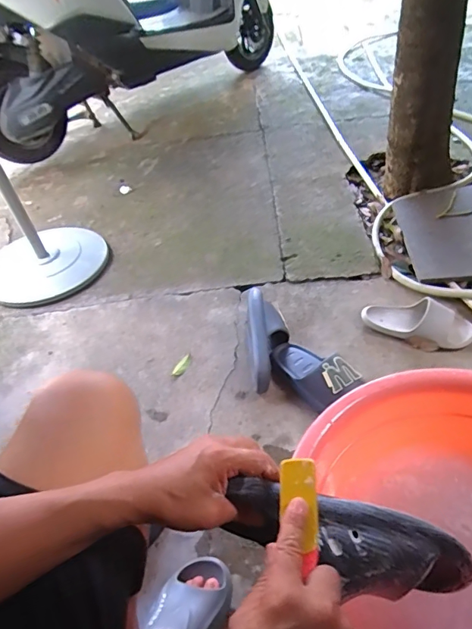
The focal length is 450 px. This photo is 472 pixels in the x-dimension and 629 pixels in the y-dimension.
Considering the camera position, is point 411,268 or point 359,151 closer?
point 411,268

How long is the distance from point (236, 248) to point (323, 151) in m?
0.700

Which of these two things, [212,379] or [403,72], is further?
[403,72]

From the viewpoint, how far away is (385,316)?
117.3 centimetres

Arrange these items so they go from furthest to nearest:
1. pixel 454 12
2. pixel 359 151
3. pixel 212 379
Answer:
pixel 359 151
pixel 454 12
pixel 212 379

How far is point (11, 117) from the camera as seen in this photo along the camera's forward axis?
177.6cm

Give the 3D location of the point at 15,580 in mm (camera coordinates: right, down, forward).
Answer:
(-190, 230, 390)

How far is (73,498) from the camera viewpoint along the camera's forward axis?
1.338 feet

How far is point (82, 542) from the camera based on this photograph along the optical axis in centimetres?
41.0

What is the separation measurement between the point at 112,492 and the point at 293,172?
157.1 centimetres

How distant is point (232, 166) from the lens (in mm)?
1888

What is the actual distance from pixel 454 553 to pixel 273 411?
0.658m

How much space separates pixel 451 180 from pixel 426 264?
43.6 centimetres

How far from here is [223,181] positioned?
1783 mm

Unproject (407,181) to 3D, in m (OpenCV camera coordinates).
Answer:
(0.565, -0.437, 1.482)

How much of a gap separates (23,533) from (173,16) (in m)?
2.613

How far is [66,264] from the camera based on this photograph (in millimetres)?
1432

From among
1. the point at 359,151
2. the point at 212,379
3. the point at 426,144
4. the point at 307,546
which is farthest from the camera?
the point at 359,151

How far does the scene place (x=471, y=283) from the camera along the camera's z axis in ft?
4.023

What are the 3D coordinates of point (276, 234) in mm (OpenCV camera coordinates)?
(134, -262, 1499)

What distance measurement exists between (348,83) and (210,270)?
160.2 centimetres

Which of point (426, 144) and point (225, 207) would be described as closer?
point (426, 144)

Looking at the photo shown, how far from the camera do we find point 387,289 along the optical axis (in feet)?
4.193
